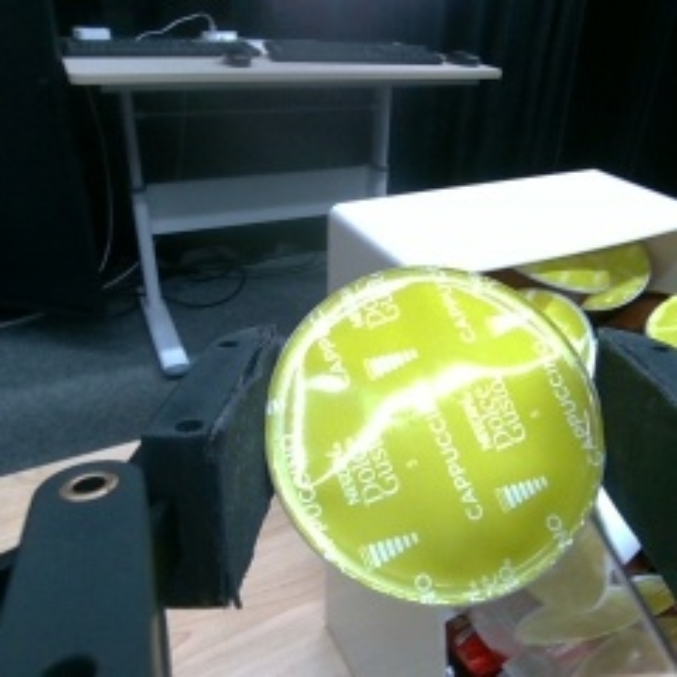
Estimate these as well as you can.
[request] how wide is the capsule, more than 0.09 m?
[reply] No
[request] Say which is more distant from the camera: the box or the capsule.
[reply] The box
